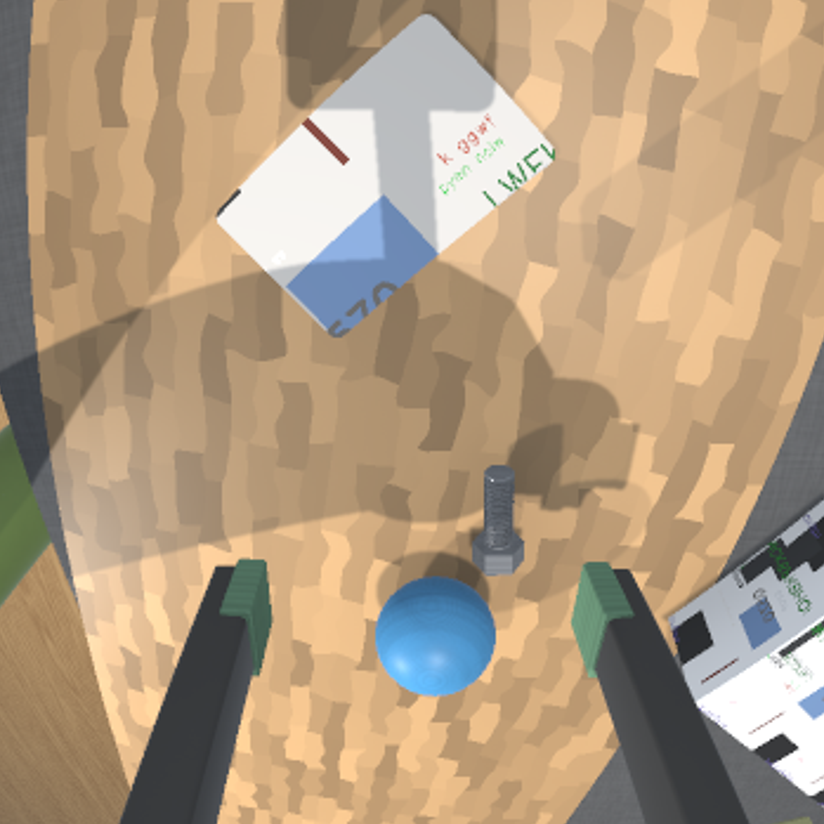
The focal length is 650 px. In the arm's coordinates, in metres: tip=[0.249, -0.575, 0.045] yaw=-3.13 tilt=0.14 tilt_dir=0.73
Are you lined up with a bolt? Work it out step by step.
Bolt: at (499, 515)
Going straight down, the gripper lands at: (436, 479)
Gap right in the picture ≈ 0.022 m
Gap up in the picture ≈ -0.004 m
Picture right, in the arm's axes = (cos(yaw), sin(yaw)) = (cos(-3.13), sin(-3.13)) = (-1.000, -0.012)
Picture up, in the arm's axes = (-sin(yaw), cos(yaw)) = (0.012, -1.000)
Move = gap right · picture right + gap up · picture up = 0.022 · (-1.000, -0.012) + (-0.004) · (0.012, -1.000) = (-0.022, 0.004) m
New position = tip + move = (0.249, -0.575) + (-0.022, 0.004) = (0.227, -0.571) m
Length of the move = √((-0.022)² + 0.004²) = 0.022 m
Lined up (within 0.02 m)? 0.022 ≥ 0.02, so no
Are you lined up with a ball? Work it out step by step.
Ball: at (435, 636)
Going straight down, the gripper lands at: (436, 479)
Gap right in the picture ≈ 0.005 m
Gap up in the picture ≈ -0.036 m
Picture right, in the arm's axes = (cos(yaw), sin(yaw)) = (cos(-3.13), sin(-3.13)) = (-1.000, -0.012)
Picture up, in the arm's axes = (-sin(yaw), cos(yaw)) = (0.012, -1.000)
Move = gap right · picture right + gap up · picture up = 0.005 · (-1.000, -0.012) + (-0.036) · (0.012, -1.000) = (-0.005, 0.036) m
New position = tip + move = (0.249, -0.575) + (-0.005, 0.036) = (0.244, -0.539) m
Length of the move = √((-0.005)² + 0.036²) = 0.036 m
Lined up (within 0.02 m)? 0.036 ≥ 0.02, so no
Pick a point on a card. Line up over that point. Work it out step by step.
Card: at (383, 175)
Going straight down, the gripper lands at: (436, 479)
Gap right in the picture ≈ -0.018 m
Gap up in the picture ≈ 0.098 m
Picture right, in the arm's axes = (cos(yaw), sin(yaw)) = (cos(-3.13), sin(-3.13)) = (-1.000, -0.012)
Picture up, in the arm's axes = (-sin(yaw), cos(yaw)) = (0.012, -1.000)
Move = gap right · picture right + gap up · picture up = -0.018 · (-1.000, -0.012) + 0.098 · (0.012, -1.000) = (0.019, -0.098) m
New position = tip + move = (0.249, -0.575) + (0.019, -0.098) = (0.268, -0.673) m
Length of the move = √(0.019² + (-0.098)²) = 0.100 m
Lined up to begin with (within 0.02 m)? 0.100 ≥ 0.02, so no
